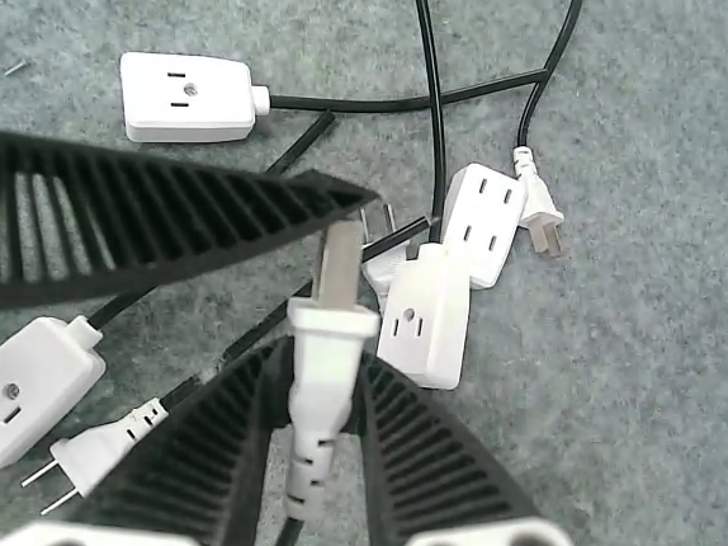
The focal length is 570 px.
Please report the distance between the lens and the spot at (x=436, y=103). 263 millimeters
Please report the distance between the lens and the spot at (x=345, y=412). 110 millimeters
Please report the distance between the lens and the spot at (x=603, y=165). 282 millimeters
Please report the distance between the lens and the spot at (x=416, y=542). 75 millimeters
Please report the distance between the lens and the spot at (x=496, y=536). 75 millimeters
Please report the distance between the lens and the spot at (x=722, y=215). 291 millimeters
